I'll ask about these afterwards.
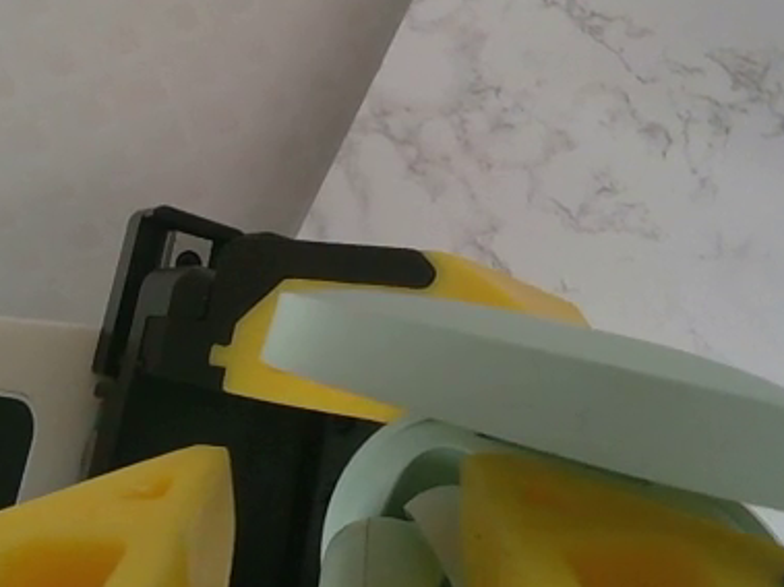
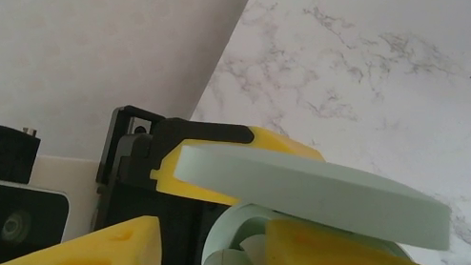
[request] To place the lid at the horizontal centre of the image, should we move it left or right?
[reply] left
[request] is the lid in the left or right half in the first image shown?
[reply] right
